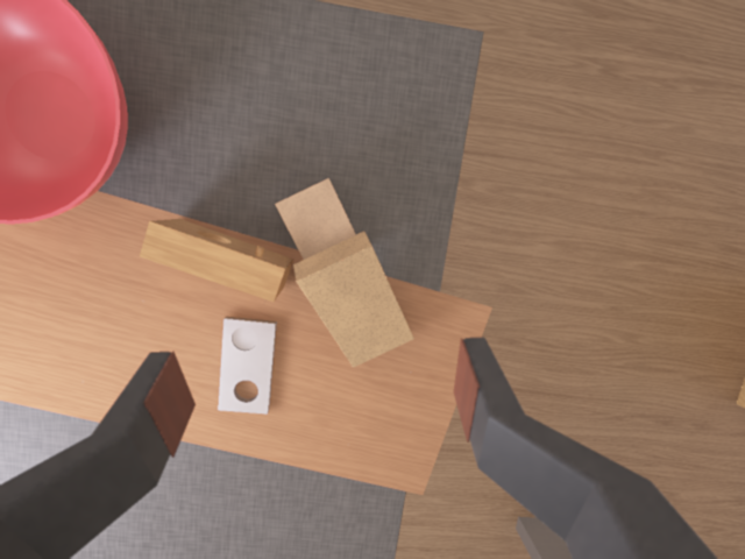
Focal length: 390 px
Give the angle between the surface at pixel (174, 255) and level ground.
Roughly 0 degrees.

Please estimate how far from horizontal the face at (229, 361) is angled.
Roughly 0 degrees.

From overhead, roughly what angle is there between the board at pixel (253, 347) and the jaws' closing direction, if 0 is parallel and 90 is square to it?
Roughly 81 degrees.

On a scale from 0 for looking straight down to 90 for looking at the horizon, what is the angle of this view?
Roughly 12 degrees.

